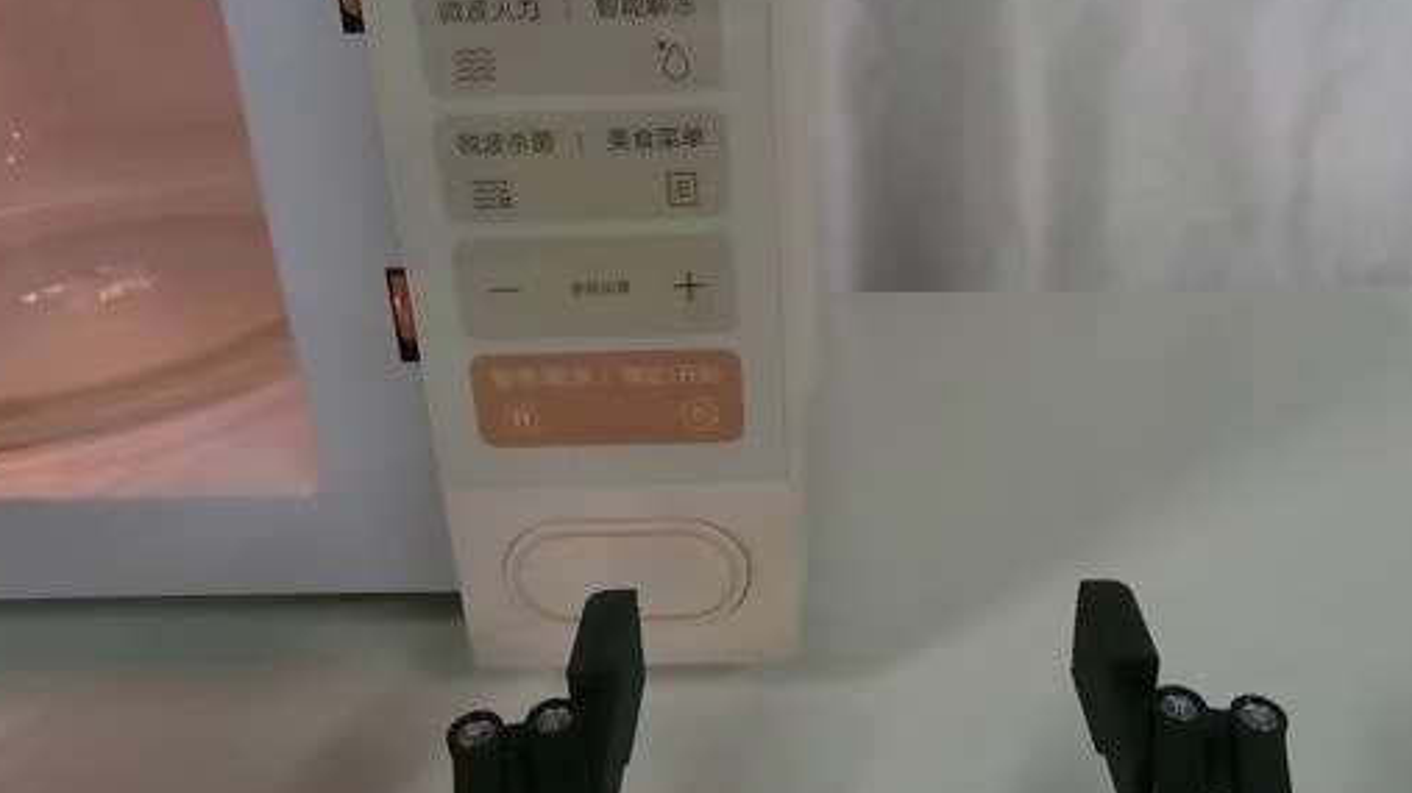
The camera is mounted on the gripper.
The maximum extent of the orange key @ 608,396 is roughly 2.3 inches.
